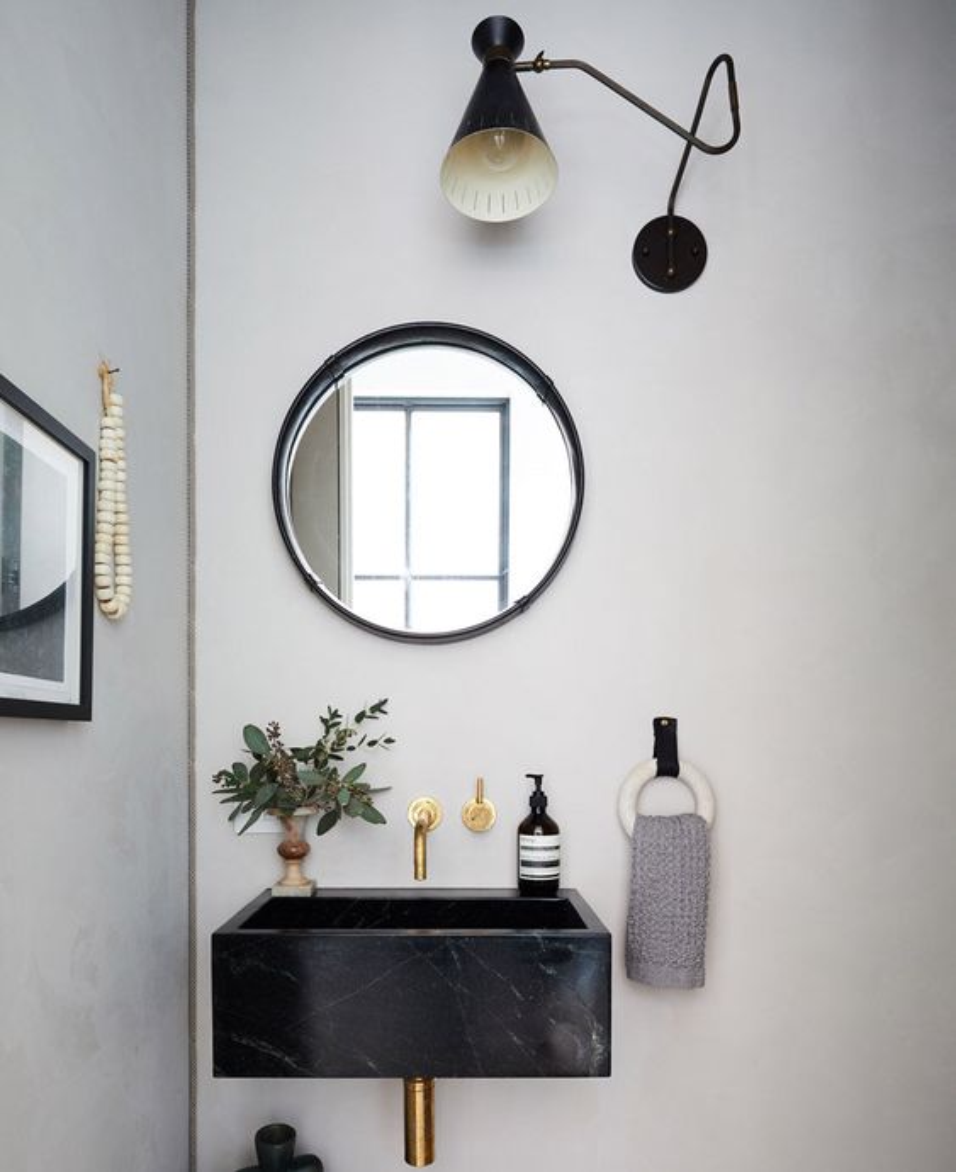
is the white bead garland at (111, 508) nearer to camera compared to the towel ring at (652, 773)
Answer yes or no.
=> yes
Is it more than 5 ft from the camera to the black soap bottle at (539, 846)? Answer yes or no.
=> yes
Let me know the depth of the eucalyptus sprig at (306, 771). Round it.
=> 8 ft
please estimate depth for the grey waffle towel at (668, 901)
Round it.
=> 8 ft
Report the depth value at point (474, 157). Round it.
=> 8 ft
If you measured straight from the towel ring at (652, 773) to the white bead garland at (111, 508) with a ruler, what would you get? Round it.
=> 3 ft
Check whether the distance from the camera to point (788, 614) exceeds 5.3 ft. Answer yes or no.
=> yes
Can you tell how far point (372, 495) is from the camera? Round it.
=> 9 ft
